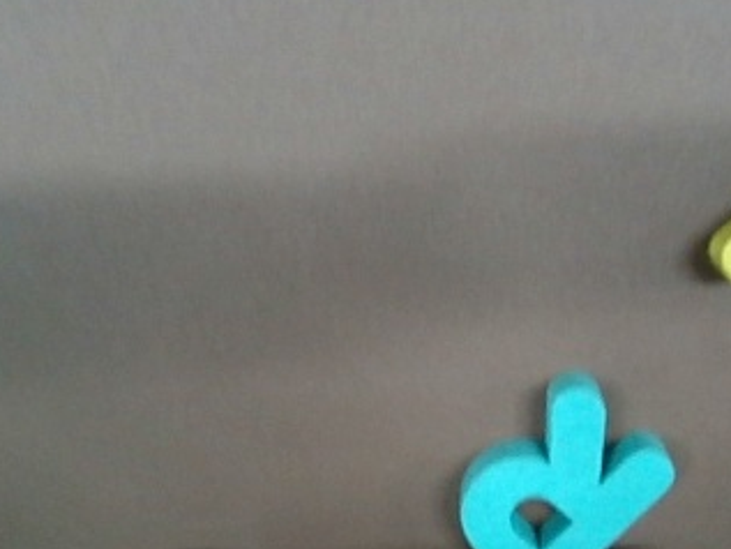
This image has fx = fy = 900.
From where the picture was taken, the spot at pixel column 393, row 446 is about 15.5 centimetres away.
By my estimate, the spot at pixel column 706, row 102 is 13.7 centimetres from the camera.
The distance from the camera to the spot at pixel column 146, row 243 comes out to 15.0 centimetres.
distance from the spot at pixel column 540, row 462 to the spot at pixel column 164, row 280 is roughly 6.9 centimetres
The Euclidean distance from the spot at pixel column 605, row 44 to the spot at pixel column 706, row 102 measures 1.9 centimetres.
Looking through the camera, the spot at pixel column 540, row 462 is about 14.5 centimetres away.
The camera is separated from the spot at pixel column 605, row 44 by 13.6 centimetres.
